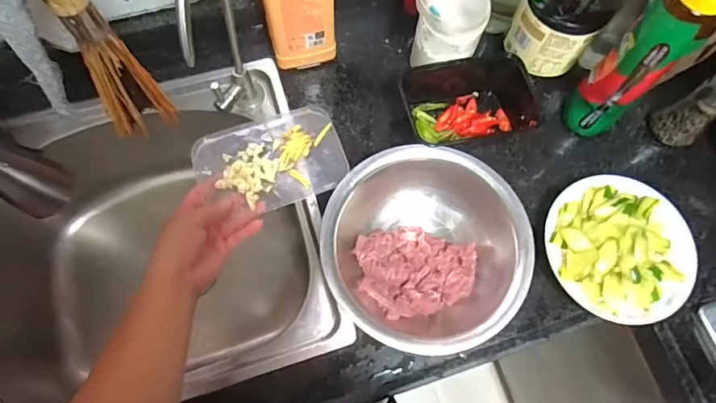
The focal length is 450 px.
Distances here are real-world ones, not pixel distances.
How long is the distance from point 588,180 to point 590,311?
0.542 feet

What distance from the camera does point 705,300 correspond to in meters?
0.546

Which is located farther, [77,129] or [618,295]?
[77,129]

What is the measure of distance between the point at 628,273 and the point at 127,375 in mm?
541

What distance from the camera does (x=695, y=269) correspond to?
20.95 inches

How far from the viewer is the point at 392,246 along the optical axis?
0.536 meters

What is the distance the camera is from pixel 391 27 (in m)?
0.712

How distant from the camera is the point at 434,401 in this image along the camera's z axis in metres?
1.193

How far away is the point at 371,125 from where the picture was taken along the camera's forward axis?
62.2 cm

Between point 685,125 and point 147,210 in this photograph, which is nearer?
point 685,125

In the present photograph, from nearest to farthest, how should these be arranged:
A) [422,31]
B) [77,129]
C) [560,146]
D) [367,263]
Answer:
[367,263] < [422,31] < [77,129] < [560,146]

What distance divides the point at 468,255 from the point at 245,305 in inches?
15.39

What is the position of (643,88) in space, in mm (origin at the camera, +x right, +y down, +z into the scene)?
(326, -130, 521)

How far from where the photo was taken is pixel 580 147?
635mm

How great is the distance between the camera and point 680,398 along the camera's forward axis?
0.528 m

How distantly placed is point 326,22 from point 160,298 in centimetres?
37.8

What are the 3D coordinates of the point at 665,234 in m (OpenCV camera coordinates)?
(0.384, 0.041, 0.568)

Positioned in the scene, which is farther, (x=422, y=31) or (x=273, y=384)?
(x=273, y=384)

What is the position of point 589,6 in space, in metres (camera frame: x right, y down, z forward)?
(0.256, -0.216, 0.503)

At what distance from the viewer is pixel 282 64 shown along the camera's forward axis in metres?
0.628

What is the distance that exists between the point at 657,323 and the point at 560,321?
11.0 cm

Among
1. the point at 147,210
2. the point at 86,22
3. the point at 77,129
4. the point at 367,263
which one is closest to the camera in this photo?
the point at 86,22

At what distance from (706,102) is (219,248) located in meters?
0.600
